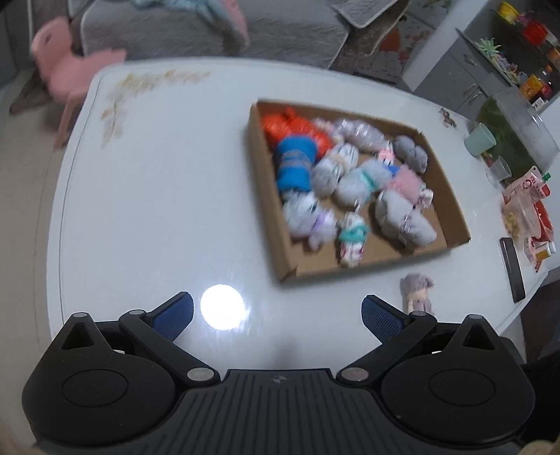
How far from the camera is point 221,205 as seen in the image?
11.60 inches

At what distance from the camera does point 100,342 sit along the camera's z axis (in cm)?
6.4

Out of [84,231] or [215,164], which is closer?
[84,231]

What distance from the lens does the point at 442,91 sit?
119.9 cm

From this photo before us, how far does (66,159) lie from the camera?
25.1 centimetres

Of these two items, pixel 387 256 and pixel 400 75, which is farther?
pixel 400 75

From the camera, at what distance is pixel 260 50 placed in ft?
3.079

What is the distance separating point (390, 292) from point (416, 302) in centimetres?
3.9

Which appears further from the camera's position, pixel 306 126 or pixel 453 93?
pixel 453 93

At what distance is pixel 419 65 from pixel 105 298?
1.955m

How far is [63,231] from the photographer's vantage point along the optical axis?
222 millimetres

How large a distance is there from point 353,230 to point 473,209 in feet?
1.300

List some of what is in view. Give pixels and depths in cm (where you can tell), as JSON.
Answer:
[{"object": "green cup", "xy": [480, 139], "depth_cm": 52.7}, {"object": "shallow cardboard box", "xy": [269, 196], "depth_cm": 27.6}, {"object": "black remote", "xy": [511, 270]}, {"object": "white table", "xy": [157, 192], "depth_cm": 27.7}, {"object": "grey sofa", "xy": [208, 30], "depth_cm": 76.8}]

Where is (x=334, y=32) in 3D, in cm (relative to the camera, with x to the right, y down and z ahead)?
(24.9, -92.5, 90.4)

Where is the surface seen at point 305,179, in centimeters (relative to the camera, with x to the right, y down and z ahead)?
(2.9, -6.3, 29.0)

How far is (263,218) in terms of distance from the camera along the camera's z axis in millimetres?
303

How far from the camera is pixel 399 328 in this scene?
0.099m

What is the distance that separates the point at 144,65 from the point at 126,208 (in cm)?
30.2
